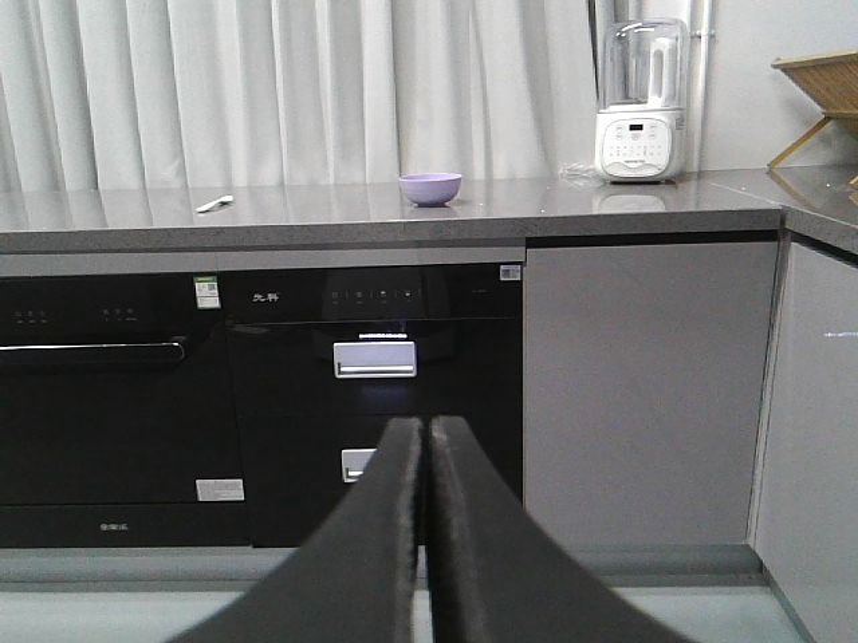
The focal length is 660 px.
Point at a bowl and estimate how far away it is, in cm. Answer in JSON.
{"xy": [424, 190], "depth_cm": 131.5}
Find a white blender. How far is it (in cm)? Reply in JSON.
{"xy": [645, 56], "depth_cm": 153.9}
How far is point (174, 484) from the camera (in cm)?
140.2
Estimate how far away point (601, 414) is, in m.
1.328
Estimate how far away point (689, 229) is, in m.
1.194
